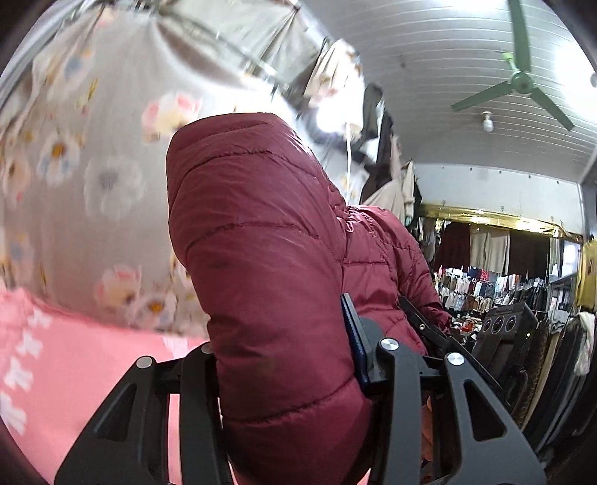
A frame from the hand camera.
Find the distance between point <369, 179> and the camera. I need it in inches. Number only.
53.4

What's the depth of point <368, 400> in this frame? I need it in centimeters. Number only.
6.3

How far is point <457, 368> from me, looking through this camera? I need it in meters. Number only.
0.058

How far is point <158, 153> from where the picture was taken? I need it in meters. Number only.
0.567

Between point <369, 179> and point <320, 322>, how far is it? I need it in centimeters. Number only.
141.5

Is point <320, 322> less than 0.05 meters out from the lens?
no

